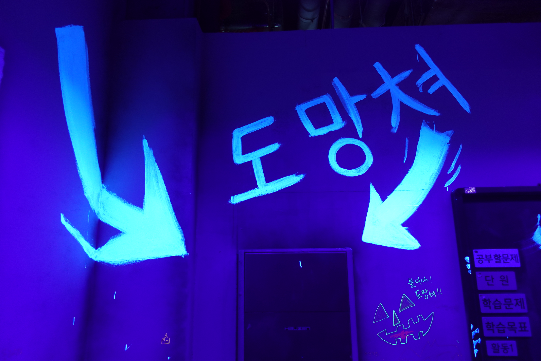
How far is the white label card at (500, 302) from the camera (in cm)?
172.5
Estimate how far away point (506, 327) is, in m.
1.699
